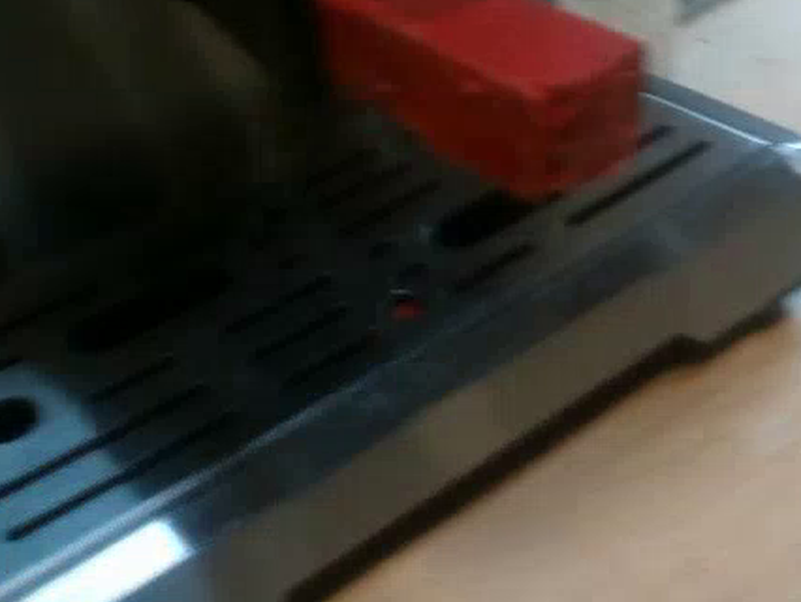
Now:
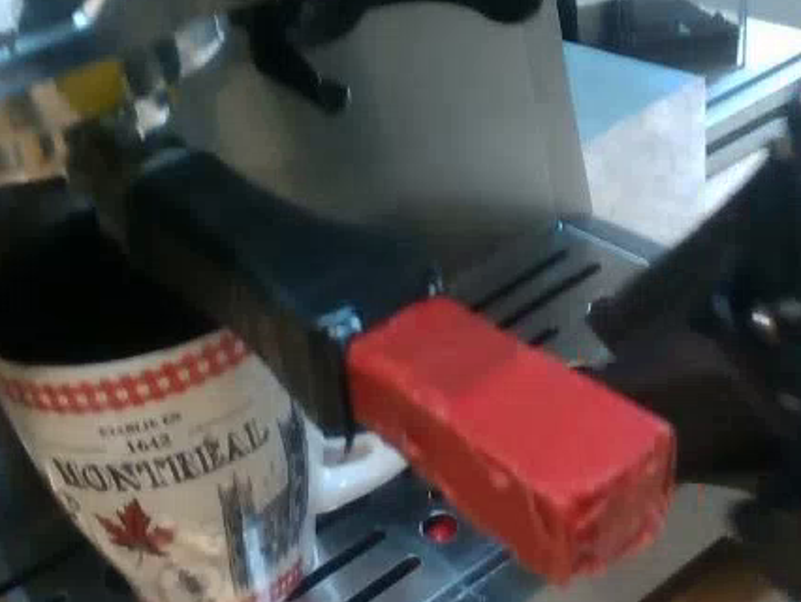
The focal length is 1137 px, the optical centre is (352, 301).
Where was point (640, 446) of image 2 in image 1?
[618, 50]
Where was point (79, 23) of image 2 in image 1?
out of view
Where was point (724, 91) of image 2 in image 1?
out of view
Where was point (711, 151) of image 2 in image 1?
out of view
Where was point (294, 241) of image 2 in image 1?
out of view
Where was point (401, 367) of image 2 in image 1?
[374, 1]
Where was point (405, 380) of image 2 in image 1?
[378, 11]
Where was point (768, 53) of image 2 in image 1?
out of view
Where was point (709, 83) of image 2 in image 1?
out of view
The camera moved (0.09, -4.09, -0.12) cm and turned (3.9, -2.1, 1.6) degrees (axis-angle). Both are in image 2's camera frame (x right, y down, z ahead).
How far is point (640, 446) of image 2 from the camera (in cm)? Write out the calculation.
Match in image 1: (618, 50)
Lens distortion: small
Without the rotation = (618, 50) rotated by (-3.9, 2.1, -1.6) degrees = (653, 120)
Parallax in y = 120 - 446 = -326 px
Pixels from centre = 120 - 301 = -181 px
Depth = (focal length * move down - pixels from centre * move ahead) / parallax = (1137 * (-4.09) - (-181) * (-0.12)) / (-326) = (-4650.33 - 21.72) / (-326) = -4672.05 / (-326) = 14.3 cm
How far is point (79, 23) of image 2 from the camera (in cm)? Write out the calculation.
Match in image 1: out of view, so can't triangulate
Estimated depth ~ 19.2 cm
